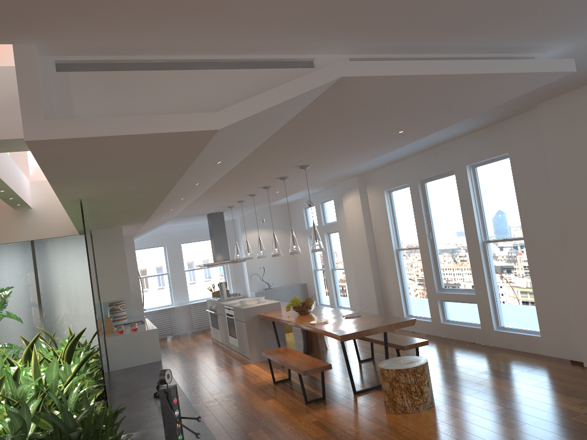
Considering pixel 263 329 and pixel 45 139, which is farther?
pixel 263 329

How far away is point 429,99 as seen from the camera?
3631mm

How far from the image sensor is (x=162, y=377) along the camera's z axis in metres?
3.44

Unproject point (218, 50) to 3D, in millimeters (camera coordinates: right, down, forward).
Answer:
(-392, -891, 2666)

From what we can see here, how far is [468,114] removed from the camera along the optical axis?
434 centimetres

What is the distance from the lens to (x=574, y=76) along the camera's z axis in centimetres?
433

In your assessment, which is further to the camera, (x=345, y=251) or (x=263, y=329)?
(x=345, y=251)

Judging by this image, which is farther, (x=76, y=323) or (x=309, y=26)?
(x=76, y=323)

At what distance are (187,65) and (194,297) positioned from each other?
1014cm

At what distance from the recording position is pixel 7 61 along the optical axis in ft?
23.7

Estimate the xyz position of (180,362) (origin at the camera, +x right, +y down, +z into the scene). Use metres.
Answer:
(-1.91, 2.40, 8.57)

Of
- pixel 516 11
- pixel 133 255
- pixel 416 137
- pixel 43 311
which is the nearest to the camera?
pixel 516 11

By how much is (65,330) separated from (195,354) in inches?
99.3

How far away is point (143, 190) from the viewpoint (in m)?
4.14

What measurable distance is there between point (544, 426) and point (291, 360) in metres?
2.66

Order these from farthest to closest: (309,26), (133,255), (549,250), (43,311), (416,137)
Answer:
(133,255) > (43,311) > (549,250) > (416,137) > (309,26)

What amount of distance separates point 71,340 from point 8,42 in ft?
14.2

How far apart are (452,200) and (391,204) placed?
5.15ft

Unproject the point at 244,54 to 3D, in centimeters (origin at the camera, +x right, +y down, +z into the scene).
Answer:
(-27, -90, 278)

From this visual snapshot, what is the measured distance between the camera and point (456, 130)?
19.8 ft

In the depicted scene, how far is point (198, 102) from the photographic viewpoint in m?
2.67

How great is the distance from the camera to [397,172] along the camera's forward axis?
8033mm

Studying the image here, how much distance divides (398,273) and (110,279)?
448 centimetres
